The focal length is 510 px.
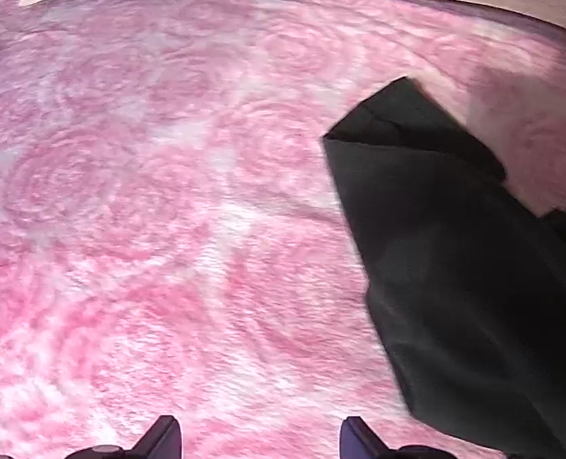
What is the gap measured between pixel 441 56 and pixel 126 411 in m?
0.472

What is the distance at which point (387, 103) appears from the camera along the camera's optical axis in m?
0.455

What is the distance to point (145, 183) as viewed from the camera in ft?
1.395

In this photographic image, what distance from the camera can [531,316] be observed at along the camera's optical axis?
255 millimetres

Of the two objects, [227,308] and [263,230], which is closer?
[227,308]

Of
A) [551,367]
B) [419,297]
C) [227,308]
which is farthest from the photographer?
[227,308]

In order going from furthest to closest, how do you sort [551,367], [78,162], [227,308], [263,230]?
[78,162], [263,230], [227,308], [551,367]

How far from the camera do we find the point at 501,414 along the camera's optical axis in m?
0.276

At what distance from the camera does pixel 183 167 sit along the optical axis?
43.6cm

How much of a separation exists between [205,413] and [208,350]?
0.044 m

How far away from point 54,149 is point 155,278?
0.640 ft

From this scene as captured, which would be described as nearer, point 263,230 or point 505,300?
point 505,300

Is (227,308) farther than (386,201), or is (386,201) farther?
(227,308)

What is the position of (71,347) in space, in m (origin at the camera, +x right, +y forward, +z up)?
(-0.149, 0.330, -0.080)

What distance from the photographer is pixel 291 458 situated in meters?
0.286

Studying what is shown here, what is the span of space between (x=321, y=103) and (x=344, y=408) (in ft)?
0.962

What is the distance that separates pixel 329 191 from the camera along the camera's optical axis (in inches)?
16.38

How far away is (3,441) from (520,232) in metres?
0.347

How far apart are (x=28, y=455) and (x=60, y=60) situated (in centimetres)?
45.3

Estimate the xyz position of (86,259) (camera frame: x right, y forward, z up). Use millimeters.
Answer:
(-152, 376, -20)

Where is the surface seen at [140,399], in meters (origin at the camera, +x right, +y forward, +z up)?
(-0.092, 0.308, -0.109)

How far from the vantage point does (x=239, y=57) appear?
20.80 inches

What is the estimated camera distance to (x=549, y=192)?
42.4cm
